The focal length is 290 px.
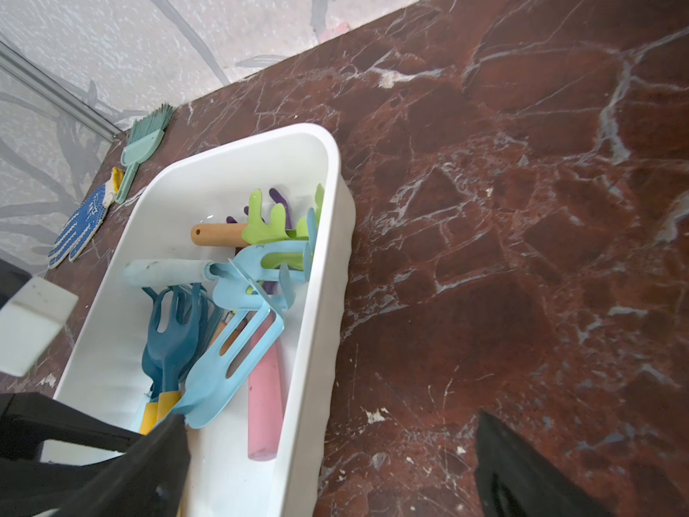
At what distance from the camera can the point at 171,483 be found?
8.2cm

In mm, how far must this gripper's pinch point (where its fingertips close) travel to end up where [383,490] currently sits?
116

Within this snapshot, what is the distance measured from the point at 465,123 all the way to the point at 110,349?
0.377 metres

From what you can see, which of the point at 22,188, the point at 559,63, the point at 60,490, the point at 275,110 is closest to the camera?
the point at 60,490

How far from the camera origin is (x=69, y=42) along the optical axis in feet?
1.610

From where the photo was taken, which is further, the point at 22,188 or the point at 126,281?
the point at 22,188

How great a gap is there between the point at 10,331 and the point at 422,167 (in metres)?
0.260

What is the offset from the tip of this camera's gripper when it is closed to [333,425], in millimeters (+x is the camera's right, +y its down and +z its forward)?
(-3, 56, 106)

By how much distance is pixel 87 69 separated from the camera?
21.18 inches

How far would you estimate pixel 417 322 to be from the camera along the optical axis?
0.202 m

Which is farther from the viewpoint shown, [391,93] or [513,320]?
[391,93]

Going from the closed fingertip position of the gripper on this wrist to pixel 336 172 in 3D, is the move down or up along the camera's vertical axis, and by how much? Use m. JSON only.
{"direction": "up", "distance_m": 0.102}

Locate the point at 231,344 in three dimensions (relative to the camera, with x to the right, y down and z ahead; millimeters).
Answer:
(-86, 60, 213)

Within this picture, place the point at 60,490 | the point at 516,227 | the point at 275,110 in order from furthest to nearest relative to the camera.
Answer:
the point at 275,110 → the point at 516,227 → the point at 60,490

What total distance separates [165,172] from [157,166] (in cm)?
23.4

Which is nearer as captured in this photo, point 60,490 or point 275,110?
point 60,490

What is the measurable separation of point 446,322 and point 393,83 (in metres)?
0.230

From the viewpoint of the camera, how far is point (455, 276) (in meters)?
0.203

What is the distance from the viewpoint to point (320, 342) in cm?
16.9

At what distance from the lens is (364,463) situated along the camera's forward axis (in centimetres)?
18.5

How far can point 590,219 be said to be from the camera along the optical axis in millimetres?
181

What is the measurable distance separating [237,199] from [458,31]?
0.270 m

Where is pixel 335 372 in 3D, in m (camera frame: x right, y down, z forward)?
(-0.007, 0.079, 0.214)

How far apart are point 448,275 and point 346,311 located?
0.079 metres

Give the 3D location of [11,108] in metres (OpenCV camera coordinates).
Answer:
(-0.663, -0.279, 0.538)

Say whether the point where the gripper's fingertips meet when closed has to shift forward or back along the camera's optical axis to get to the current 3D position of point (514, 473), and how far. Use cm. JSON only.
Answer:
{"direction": "back", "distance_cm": 1.8}

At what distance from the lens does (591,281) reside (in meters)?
0.170
